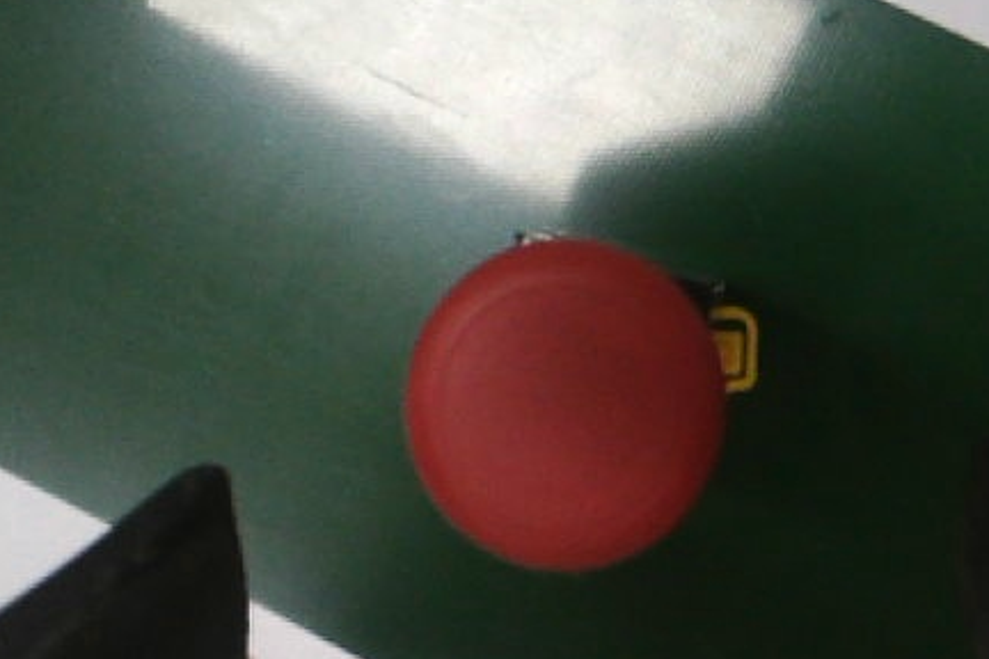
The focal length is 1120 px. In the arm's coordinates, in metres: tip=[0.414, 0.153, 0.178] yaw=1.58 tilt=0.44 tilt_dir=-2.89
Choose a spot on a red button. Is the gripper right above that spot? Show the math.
Red button: at (564, 403)
Where the gripper would land: (617, 529)
Error right in the image ≈ -0.005 m
Error up in the image ≈ 0.013 m
Image right, in the arm's axes = (cos(yaw), sin(yaw)) = (cos(1.58), sin(1.58)) = (-0.009, 1.000)
Image up, in the arm's axes = (-sin(yaw), cos(yaw)) = (-1.000, -0.009)
Move = error right × image right + error up × image up = -0.005 × (-0.009, 1.000) + 0.013 × (-1.000, -0.009) = (-0.013, -0.005) m
Goal = tip + move = (0.414, 0.153) + (-0.013, -0.005) = (0.401, 0.148) m
Distance to move = √((-0.013)² + (-0.005)²) = 0.014 m
Lined up (within 0.02 m)? 0.014 < 0.02, so yes
